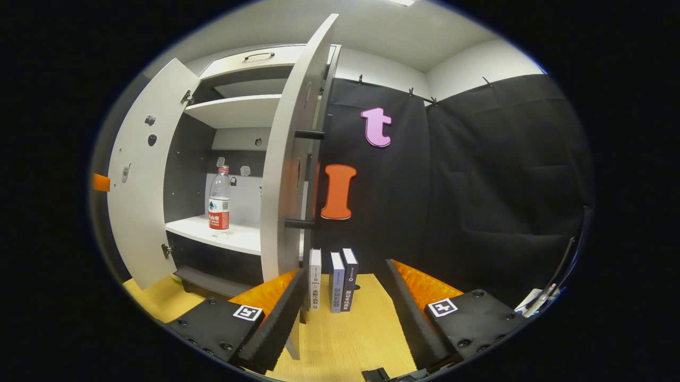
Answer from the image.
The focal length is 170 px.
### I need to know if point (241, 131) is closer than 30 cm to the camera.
No.

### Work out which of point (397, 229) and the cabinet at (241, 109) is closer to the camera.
The cabinet at (241, 109).

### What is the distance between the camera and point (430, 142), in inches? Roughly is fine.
36 in.

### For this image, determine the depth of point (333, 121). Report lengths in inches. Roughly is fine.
33 in.

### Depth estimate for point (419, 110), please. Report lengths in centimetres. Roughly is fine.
91 cm.

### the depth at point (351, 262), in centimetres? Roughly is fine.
50 cm.

